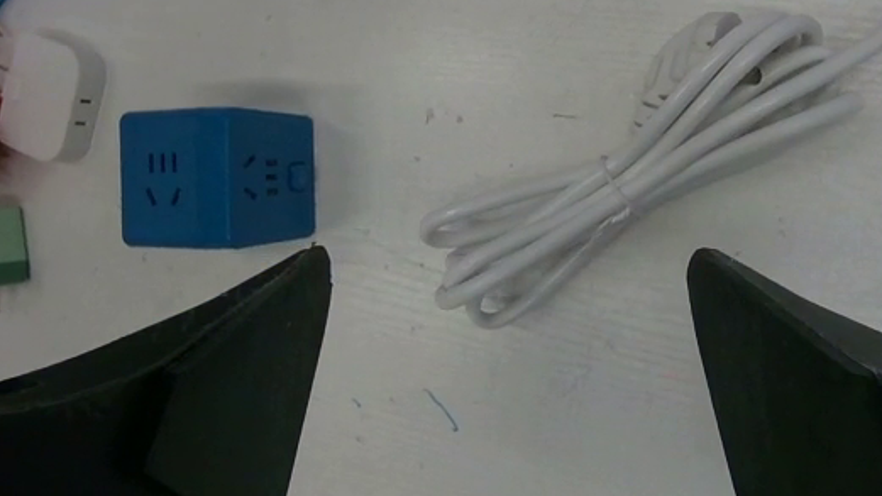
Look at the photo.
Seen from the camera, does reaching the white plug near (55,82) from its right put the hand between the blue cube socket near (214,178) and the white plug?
yes
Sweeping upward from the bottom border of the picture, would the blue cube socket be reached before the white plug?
yes
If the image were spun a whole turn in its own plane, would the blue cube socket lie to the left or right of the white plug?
right
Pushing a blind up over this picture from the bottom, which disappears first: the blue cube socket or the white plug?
the blue cube socket
